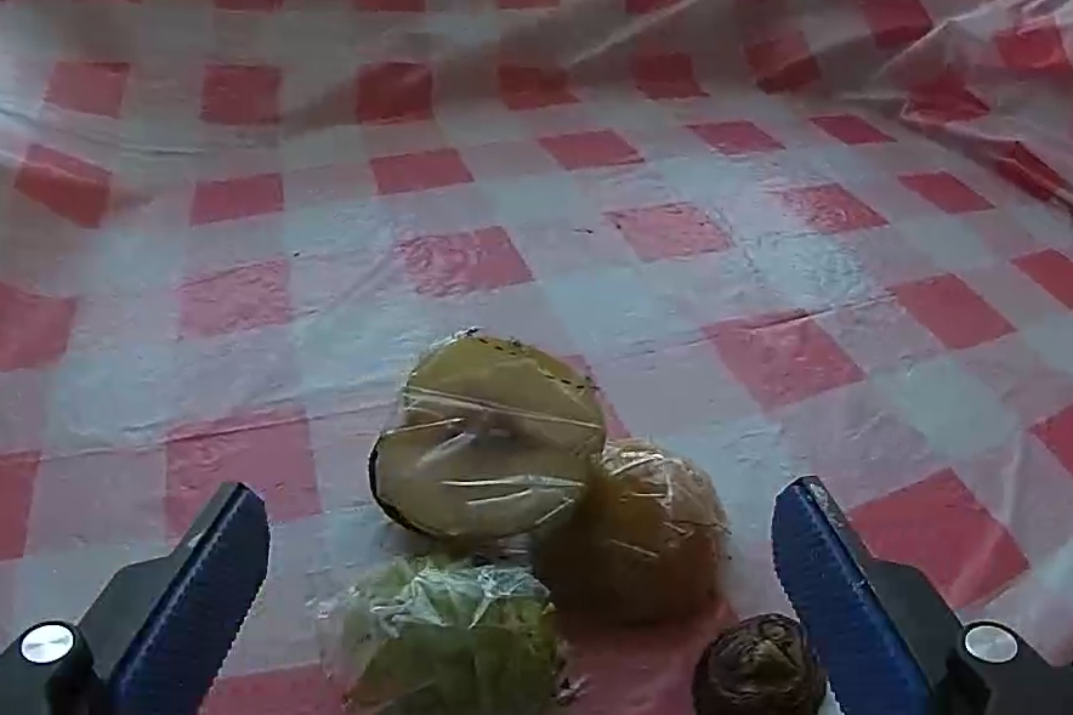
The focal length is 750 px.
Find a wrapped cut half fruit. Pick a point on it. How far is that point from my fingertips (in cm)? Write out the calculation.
Where the fingertips would meet: pixel (521, 493), depth ~ 13.1 cm
Wrapped cut half fruit: pixel (488, 455), depth ~ 20.3 cm
Ahead = object depth - fingertip depth = 20.3 - 13.1 = 7.2 cm
Right of the fingertips ~ -0.9 cm
Down from the fingertips ~ 0.8 cm
Straight-line distance = sqrt(ahead**2 + right**2 + down**2) = sqrt(7.2**2 + (-0.9)**2 + 0.8**2) = 7.3 cm
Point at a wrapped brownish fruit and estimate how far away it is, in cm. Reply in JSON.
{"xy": [640, 534], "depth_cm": 20.1}
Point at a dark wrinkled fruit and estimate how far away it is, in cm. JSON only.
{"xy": [761, 676], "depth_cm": 17.0}
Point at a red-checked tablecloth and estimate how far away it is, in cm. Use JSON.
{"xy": [469, 170], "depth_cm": 45.0}
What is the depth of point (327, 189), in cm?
43.0
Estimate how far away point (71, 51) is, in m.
0.44
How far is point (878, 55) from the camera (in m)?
0.56
